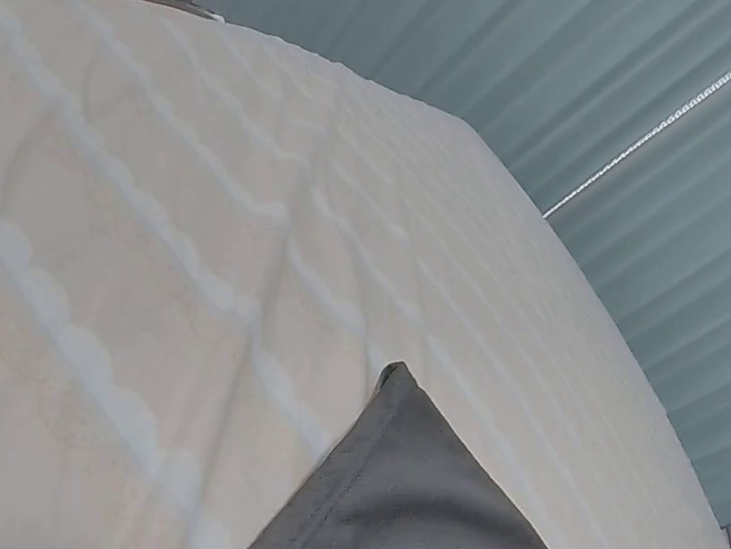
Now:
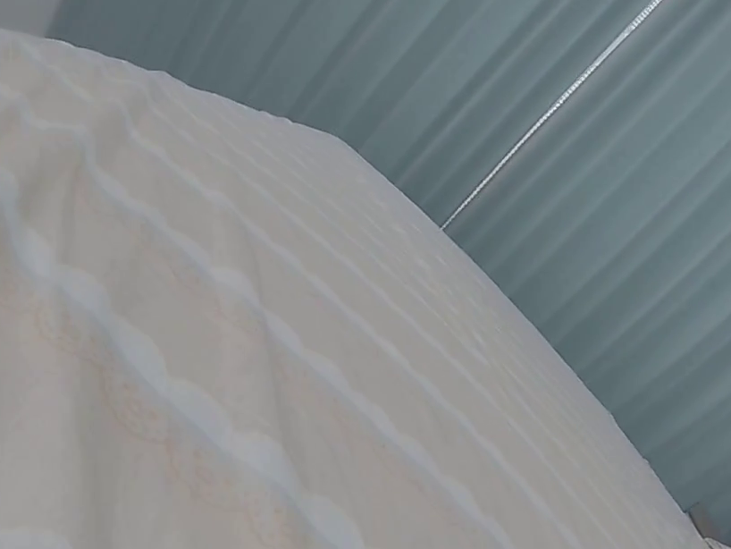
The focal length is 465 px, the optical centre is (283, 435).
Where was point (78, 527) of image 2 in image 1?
[352, 309]
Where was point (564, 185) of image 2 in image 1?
[662, 197]
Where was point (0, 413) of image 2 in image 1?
[323, 264]
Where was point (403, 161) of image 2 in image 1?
[519, 148]
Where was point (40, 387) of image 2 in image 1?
[334, 260]
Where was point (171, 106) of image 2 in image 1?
[352, 102]
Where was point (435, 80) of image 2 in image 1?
[560, 80]
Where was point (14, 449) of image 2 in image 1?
[330, 278]
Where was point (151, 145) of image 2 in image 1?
[348, 138]
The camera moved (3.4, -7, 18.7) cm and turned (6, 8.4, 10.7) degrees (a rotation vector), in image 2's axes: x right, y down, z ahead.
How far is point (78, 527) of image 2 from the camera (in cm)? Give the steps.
In image 1: (352, 309)
Lens distortion: too large to triangulate
Depth by eye ≈ 9.7 cm
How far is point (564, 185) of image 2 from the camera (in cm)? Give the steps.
In image 1: (662, 197)
Lens distortion: too large to triangulate
Depth by eye ≈ 104.2 cm
